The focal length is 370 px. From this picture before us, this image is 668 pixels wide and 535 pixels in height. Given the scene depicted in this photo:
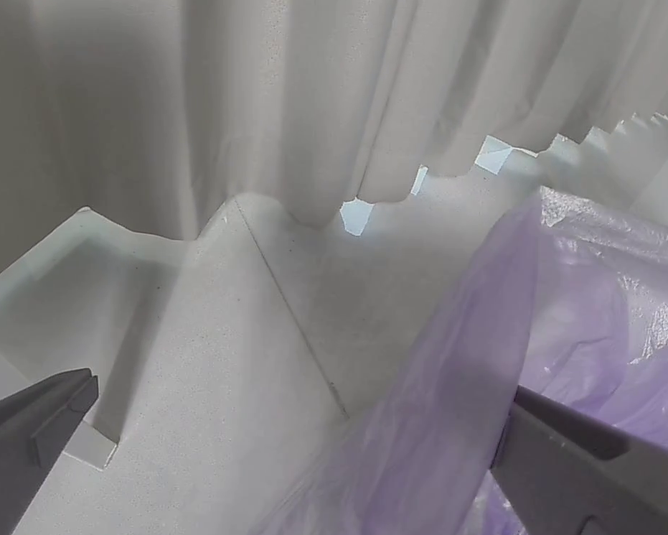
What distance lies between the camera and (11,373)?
0.125 m

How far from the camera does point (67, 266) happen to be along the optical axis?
14.06 inches

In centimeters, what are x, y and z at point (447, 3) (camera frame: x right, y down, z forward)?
(11.4, -23.0, 28.4)

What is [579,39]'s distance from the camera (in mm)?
480

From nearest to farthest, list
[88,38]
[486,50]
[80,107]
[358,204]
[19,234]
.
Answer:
[88,38] < [80,107] < [19,234] < [486,50] < [358,204]

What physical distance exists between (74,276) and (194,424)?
211mm

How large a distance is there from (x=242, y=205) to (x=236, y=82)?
0.610 ft

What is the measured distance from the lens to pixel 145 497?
264 millimetres

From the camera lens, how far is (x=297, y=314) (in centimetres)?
40.4

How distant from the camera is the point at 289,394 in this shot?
0.351m

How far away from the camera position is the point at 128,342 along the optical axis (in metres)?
0.333

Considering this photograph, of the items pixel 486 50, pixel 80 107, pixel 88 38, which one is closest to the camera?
pixel 88 38

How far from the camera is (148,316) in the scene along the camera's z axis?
355 millimetres

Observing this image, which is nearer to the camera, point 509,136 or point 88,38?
point 88,38

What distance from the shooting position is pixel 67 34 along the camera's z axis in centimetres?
20.3

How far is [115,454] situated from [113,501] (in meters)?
0.040

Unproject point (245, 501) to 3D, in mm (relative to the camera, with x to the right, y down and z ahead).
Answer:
(-64, 197, 286)

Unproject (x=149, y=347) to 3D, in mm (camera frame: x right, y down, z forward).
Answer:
(-175, 84, 337)

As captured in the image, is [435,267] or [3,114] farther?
[435,267]

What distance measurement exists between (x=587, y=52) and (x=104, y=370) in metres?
0.800

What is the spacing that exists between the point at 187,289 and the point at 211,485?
0.650 feet

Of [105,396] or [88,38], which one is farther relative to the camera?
[105,396]

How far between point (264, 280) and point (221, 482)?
21.1 centimetres
